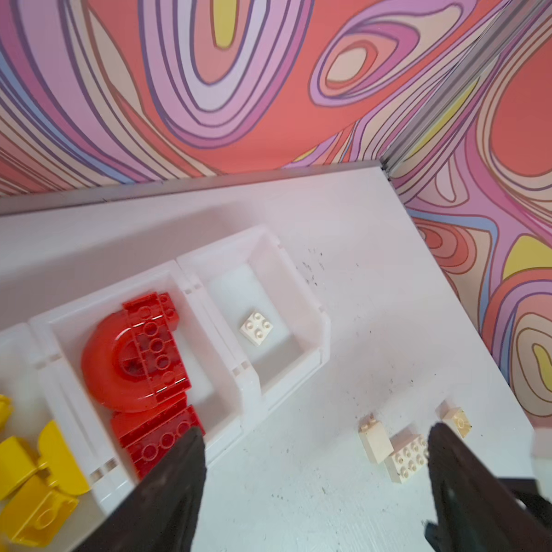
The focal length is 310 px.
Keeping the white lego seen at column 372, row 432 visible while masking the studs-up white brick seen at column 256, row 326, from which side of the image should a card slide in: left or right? left
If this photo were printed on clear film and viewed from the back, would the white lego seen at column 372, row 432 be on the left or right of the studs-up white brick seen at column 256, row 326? left
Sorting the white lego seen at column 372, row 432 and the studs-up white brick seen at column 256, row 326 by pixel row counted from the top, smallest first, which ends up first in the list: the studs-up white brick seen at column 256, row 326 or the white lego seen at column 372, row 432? the studs-up white brick
